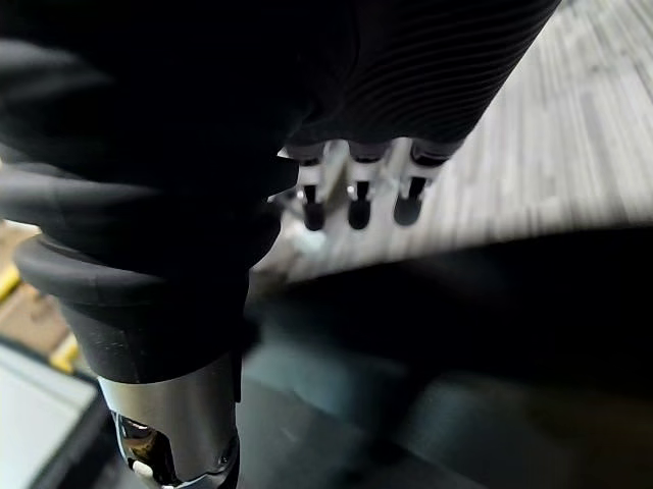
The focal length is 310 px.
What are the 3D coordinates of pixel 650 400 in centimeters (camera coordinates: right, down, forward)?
(8.9, 3.9, 8.1)

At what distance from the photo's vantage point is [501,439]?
10.1 cm

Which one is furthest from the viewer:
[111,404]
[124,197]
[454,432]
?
[454,432]

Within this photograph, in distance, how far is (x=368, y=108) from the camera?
0.252ft

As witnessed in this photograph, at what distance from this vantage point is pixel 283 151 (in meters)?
0.13

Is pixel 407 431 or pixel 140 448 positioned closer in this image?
pixel 140 448

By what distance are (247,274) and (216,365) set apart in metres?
0.03

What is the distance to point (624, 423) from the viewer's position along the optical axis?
0.272ft

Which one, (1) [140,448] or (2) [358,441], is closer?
(1) [140,448]

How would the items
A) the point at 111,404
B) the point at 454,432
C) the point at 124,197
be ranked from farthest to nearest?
the point at 454,432
the point at 111,404
the point at 124,197

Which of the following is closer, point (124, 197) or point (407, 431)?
point (124, 197)

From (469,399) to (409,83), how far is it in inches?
4.20

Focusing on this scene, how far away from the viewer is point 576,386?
98 millimetres

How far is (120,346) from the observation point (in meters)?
0.07

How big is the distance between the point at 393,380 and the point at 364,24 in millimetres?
122

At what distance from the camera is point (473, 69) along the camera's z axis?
66 millimetres

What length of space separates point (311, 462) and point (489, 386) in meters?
0.09

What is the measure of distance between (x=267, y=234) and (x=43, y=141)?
0.143ft

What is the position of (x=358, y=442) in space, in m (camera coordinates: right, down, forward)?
(0.016, 0.075, 0.124)

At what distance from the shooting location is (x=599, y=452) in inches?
3.33

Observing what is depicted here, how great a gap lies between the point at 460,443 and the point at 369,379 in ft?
0.13

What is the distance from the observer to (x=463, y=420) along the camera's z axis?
0.11 metres

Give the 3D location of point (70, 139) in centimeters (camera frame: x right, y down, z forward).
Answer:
(-3.7, -1.8, 4.6)
